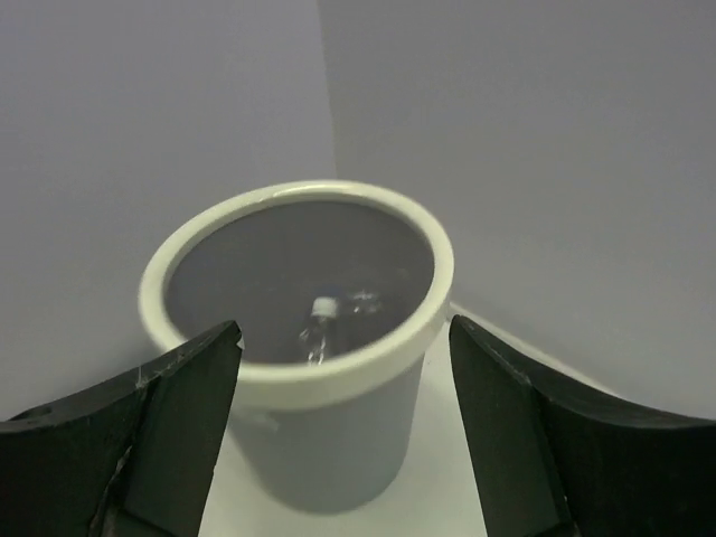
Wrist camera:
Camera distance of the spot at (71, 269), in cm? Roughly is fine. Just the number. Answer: 53
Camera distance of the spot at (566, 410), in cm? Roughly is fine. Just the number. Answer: 7
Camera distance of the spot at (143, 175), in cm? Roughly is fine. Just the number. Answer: 55
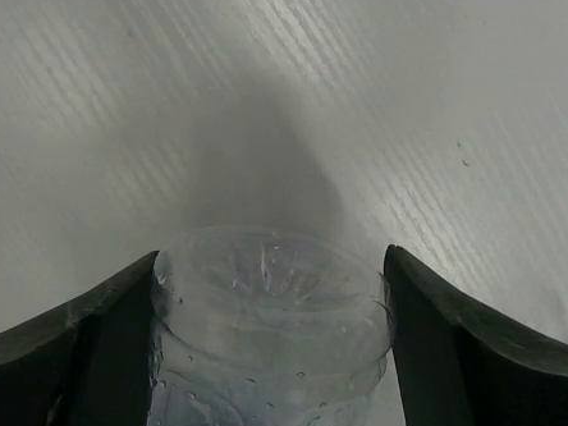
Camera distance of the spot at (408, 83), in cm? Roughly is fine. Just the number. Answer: 17
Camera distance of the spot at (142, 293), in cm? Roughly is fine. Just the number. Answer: 12
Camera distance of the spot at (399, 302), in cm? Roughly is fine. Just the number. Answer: 12
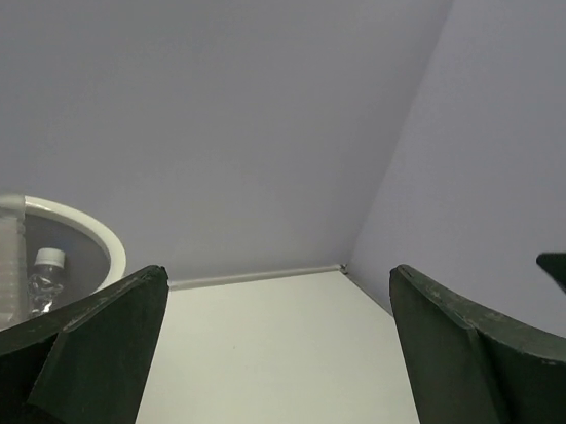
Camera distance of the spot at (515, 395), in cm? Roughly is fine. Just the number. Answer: 6
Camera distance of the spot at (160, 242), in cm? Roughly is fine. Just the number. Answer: 83
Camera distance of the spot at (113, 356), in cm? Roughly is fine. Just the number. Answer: 11
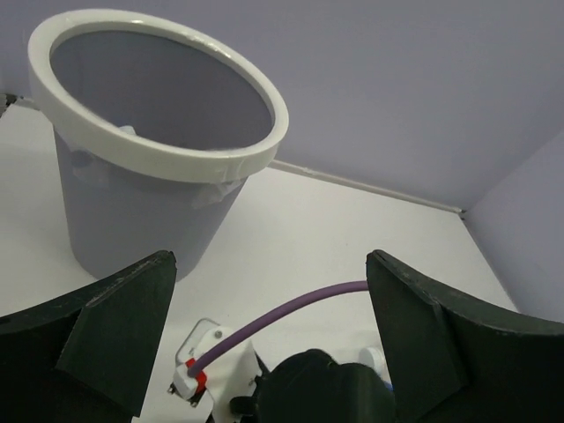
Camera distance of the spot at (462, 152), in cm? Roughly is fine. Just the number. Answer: 86
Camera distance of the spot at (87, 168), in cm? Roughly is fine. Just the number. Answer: 31
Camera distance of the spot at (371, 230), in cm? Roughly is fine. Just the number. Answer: 77
